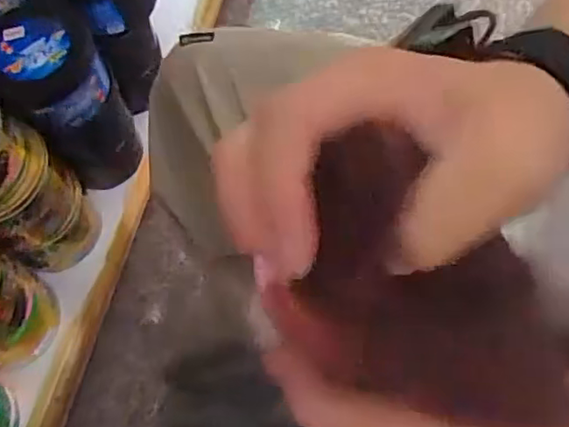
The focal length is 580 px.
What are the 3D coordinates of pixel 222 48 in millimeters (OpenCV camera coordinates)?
(-56, -149, 522)

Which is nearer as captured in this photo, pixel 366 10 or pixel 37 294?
pixel 37 294

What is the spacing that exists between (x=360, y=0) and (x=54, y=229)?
782 millimetres

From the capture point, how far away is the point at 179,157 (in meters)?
0.628

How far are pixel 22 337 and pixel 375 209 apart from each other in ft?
2.316

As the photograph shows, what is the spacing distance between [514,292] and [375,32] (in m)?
1.037

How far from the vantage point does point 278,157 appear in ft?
0.512

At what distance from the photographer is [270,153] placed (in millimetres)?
156

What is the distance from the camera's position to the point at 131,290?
0.967 m

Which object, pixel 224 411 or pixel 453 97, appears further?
pixel 224 411

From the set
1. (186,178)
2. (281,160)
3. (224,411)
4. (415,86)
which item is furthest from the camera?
(224,411)

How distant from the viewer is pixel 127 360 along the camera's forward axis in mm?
935

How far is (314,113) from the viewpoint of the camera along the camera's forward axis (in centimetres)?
15.9

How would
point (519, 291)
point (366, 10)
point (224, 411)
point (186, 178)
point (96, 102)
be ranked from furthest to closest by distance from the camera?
point (366, 10)
point (224, 411)
point (96, 102)
point (186, 178)
point (519, 291)

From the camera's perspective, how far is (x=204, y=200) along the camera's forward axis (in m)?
0.647

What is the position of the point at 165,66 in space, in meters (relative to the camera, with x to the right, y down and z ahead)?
(-0.117, -0.144, 0.565)

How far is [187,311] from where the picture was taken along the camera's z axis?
990 mm

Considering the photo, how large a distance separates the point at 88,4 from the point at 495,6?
847 mm

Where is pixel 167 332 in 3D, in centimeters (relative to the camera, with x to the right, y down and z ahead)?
(-19.6, 20.0, 97.0)

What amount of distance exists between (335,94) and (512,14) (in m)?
1.180

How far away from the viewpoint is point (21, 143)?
0.669 meters

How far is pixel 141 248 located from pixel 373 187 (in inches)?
33.73

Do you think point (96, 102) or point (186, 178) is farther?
point (96, 102)
